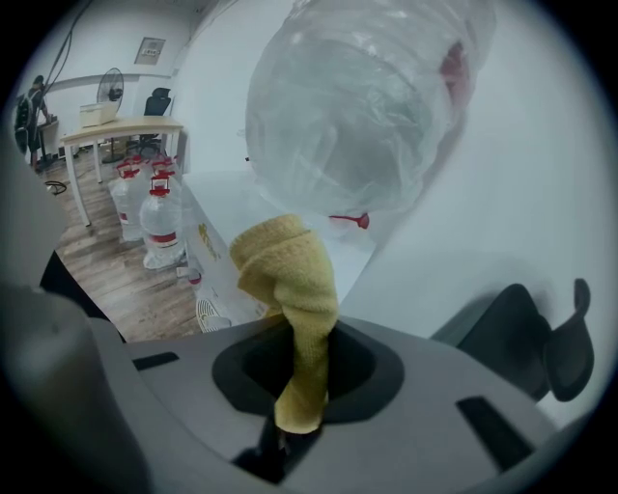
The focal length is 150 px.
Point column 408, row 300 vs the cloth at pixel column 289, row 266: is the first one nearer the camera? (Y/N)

N

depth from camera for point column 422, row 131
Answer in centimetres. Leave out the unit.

8.2

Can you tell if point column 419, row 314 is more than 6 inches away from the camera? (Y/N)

Y

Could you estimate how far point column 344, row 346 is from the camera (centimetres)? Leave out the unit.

7.4

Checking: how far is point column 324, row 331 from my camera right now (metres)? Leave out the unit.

0.084

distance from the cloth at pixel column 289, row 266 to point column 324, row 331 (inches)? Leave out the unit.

1.9

